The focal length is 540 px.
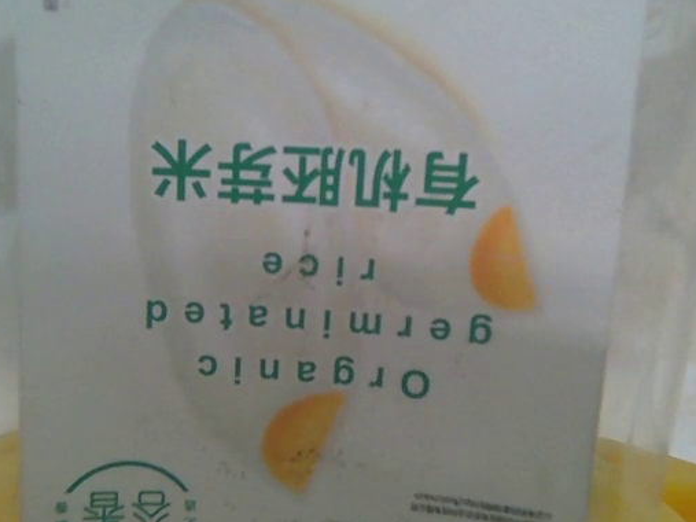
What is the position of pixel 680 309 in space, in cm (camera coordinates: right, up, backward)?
(7.8, -1.1, -13.2)

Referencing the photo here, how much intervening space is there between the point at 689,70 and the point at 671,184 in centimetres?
2.6

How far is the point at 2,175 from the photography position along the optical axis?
12.0cm

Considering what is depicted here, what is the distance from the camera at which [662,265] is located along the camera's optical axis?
131mm

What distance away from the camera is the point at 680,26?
12.6 cm

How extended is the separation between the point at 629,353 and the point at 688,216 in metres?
0.035

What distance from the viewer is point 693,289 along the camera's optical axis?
0.132m

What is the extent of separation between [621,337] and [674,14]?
0.244 ft

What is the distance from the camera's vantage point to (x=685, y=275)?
0.131m

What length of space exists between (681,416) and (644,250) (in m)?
0.041

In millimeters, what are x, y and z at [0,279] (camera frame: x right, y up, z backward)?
(-83, -4, -122)

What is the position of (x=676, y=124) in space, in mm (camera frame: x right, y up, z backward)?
(75, 31, -128)

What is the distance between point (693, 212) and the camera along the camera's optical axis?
130 millimetres

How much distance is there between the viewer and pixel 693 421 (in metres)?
0.134

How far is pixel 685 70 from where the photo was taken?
0.417 feet

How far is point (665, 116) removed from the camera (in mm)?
128
